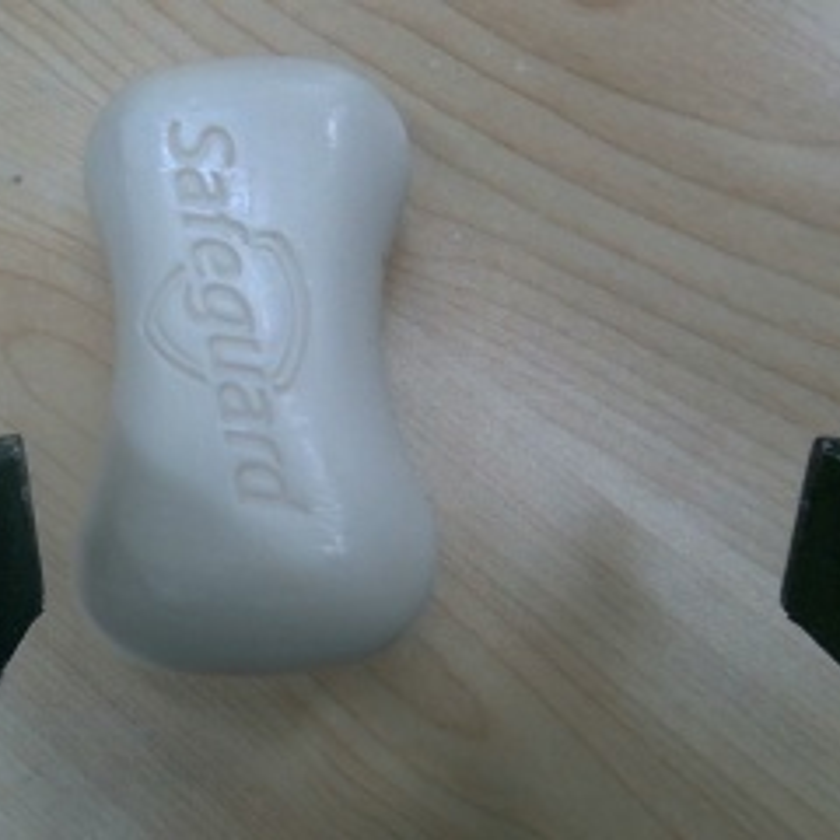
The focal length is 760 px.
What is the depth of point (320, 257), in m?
0.105
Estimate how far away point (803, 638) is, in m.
0.121
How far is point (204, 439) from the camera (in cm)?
9.8
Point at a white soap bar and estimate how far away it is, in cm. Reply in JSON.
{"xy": [260, 551], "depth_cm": 9.6}
